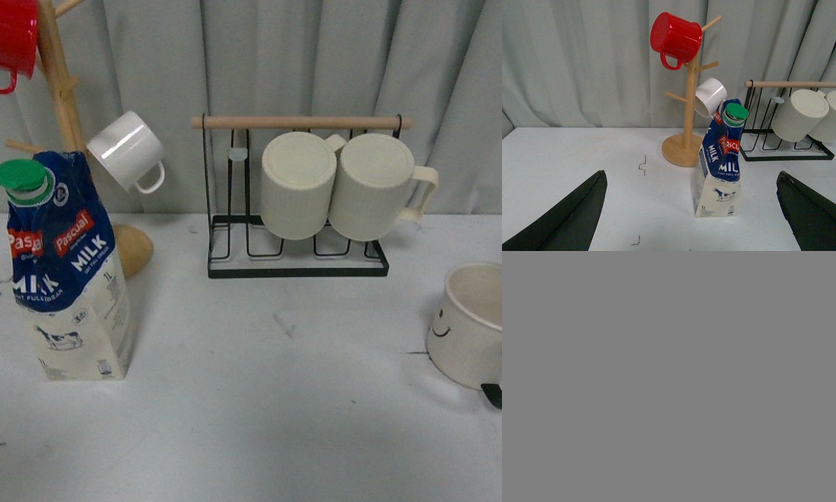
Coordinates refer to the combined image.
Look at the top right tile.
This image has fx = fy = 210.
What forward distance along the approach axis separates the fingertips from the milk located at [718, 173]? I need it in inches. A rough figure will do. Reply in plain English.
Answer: Only counting the approach direction, the milk located at [718, 173] is forward of the fingertip plane by 6 inches.
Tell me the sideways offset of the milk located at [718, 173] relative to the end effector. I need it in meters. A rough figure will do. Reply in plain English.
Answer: The lateral move that lines the hand up with the milk located at [718, 173] is 0.06 meters to the right.
